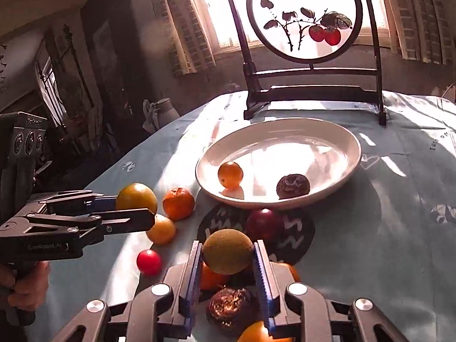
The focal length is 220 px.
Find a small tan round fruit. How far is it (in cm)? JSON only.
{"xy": [227, 251], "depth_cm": 10.8}
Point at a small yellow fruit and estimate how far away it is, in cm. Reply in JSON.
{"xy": [163, 230], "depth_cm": 26.3}
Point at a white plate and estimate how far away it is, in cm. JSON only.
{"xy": [318, 148], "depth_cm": 35.2}
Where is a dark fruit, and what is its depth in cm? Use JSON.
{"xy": [231, 310], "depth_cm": 16.1}
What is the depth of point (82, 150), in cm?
247.4
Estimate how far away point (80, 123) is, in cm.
218.1
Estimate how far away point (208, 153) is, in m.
0.387
